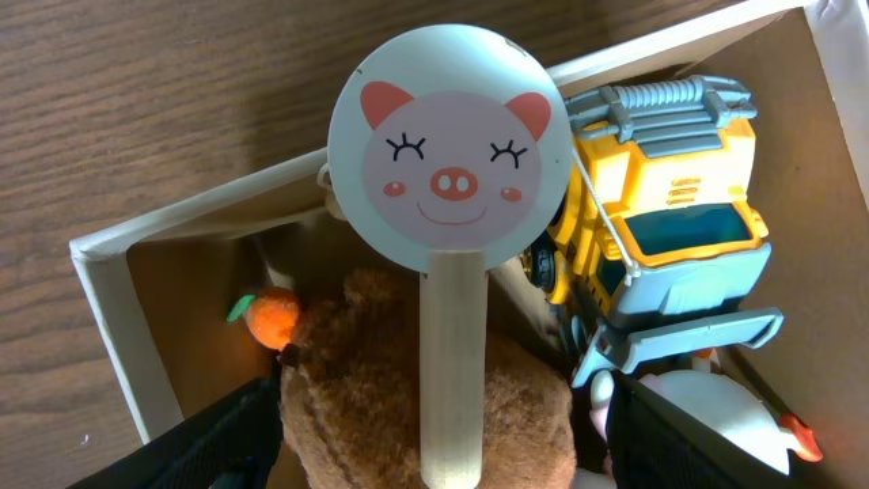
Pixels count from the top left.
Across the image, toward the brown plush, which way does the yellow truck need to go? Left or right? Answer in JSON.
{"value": "left"}
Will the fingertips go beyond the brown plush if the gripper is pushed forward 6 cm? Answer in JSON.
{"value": true}
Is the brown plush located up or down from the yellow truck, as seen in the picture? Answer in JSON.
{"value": "down"}
